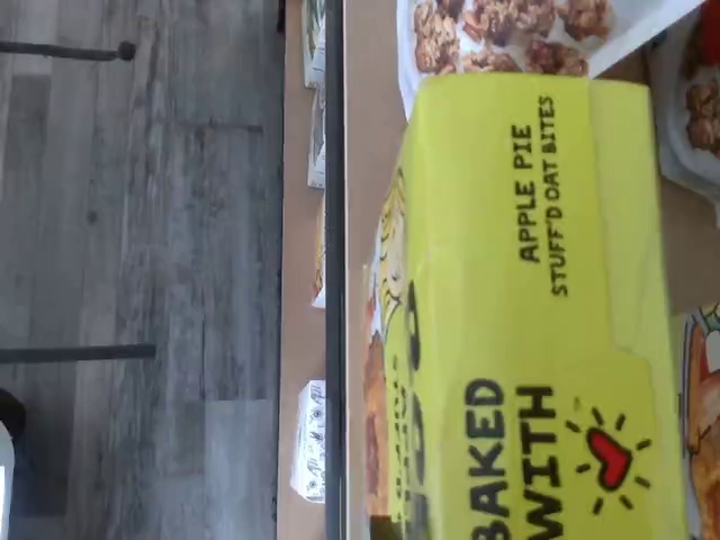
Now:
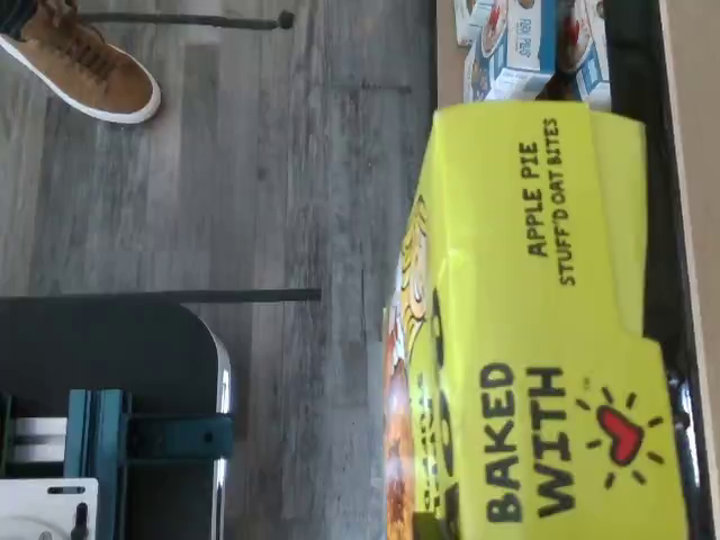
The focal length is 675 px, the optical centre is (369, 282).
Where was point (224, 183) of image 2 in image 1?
[49, 229]
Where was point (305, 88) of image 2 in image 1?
[145, 124]
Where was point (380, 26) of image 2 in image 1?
[231, 61]
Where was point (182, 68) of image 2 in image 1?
[7, 100]
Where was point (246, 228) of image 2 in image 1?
[73, 279]
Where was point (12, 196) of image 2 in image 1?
out of view
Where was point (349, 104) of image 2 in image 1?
[193, 142]
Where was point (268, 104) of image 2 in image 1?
[103, 141]
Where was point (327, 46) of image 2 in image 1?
[172, 80]
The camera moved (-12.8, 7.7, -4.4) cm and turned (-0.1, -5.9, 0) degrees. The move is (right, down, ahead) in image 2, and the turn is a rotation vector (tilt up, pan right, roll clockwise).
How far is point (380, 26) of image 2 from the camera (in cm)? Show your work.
Match in image 1: (231, 61)
Lens distortion: small
With the camera's turn undone = (231, 61) rotated by (0.1, 5.9, 0) degrees = (302, 63)
Shift in x = 302 - 380 = -78 px
Pixels from centre = 302 - 369 = -67 px
Depth = (focal length × move right - pixels from centre × move ahead) / shift = (675 × (-12.8) - (-67) × (-4.4)) / (-78) = (-8640 - 294.8) / (-78) = -8934.8 / (-78) = 114.5 cm
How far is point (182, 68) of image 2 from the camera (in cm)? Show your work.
Match in image 1: (7, 100)
Lens distortion: small
With the camera's turn undone = (7, 100) rotated by (0.1, 5.9, 0) degrees = (92, 107)
Shift in x = 92 - 182 = -90 px
Pixels from centre = 92 - 369 = -277 px
Depth = (focal length × move right - pixels from centre × move ahead) / shift = (675 × (-12.8) - (-277) × (-4.4)) / (-90) = (-8640 - 1218.8) / (-90) = -9858.8 / (-90) = 109.5 cm
